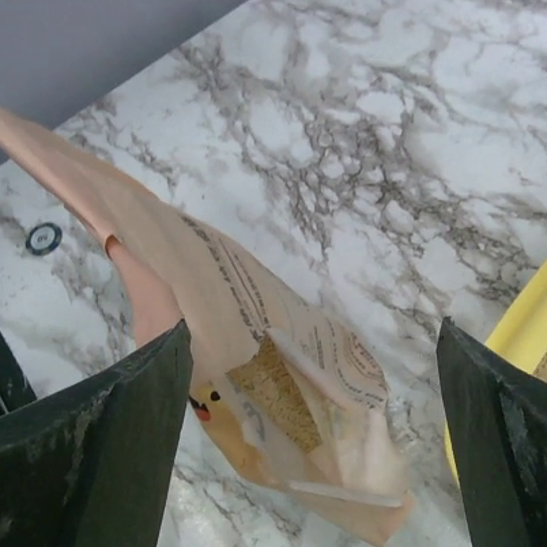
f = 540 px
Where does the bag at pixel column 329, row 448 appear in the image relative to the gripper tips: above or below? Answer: below
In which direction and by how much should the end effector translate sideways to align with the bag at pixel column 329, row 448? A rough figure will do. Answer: 3 mm right
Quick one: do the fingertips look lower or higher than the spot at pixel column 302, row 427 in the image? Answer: higher
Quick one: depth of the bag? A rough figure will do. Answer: about 297 mm
